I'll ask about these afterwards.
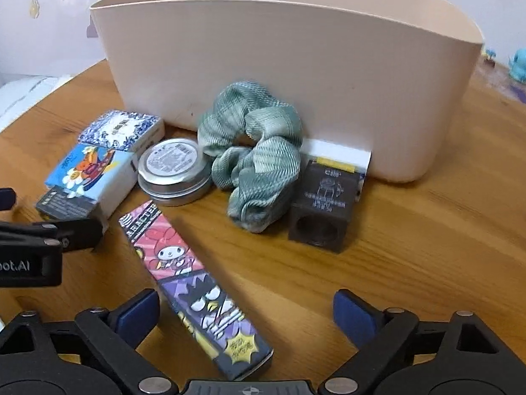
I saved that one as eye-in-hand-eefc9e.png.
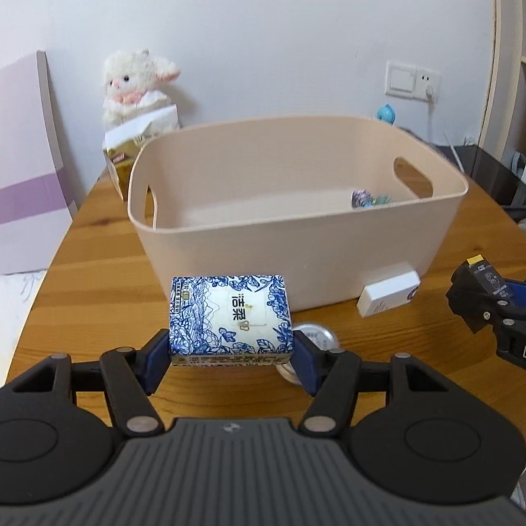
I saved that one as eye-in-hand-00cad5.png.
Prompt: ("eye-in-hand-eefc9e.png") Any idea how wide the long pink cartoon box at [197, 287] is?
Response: 24 mm

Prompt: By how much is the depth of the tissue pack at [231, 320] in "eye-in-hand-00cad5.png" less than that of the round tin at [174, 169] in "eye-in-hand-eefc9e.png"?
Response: 57 mm

